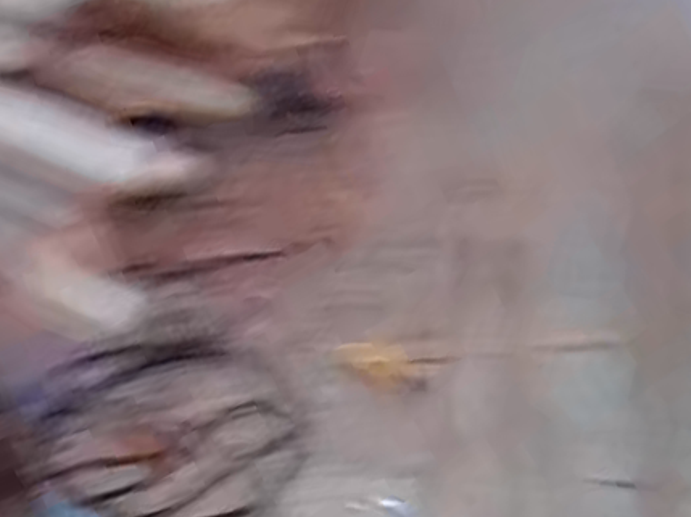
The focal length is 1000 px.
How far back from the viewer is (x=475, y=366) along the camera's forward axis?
159.8 cm

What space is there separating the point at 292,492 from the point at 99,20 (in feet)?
2.33

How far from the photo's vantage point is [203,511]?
1.43 meters

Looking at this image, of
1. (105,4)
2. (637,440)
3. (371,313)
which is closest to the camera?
(105,4)

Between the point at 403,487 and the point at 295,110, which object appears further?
the point at 295,110

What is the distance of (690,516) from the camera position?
1.48 m

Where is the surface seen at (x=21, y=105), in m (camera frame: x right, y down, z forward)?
(-0.425, -0.201, 1.318)

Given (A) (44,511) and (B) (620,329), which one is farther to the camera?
(B) (620,329)

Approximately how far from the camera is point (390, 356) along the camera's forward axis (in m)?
1.64

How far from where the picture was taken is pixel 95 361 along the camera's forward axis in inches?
60.41

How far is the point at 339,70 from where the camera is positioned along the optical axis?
184.2 centimetres

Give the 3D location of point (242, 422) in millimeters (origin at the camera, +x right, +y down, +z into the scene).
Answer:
(-162, 258, 1564)

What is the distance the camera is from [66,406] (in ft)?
4.87

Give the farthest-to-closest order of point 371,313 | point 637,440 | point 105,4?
point 371,313 → point 637,440 → point 105,4

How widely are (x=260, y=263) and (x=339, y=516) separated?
1.863 feet

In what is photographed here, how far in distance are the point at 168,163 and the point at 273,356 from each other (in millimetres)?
487

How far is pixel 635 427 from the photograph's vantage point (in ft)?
5.03

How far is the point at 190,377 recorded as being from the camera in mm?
1586

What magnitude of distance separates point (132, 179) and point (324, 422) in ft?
1.73

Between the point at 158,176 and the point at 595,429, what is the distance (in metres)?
0.80

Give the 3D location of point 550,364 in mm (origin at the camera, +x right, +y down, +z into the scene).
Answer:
(333, 174, 1635)

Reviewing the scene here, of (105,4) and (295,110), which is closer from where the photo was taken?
(105,4)

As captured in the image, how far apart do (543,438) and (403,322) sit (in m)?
0.34
